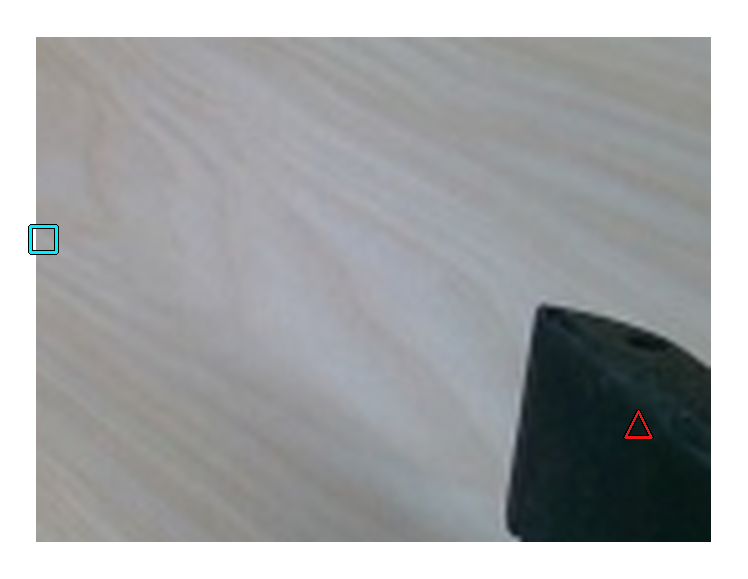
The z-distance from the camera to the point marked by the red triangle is 0.088 metres.
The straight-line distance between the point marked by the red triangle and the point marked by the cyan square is 0.166 metres.
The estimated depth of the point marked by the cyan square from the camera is 0.226 metres.
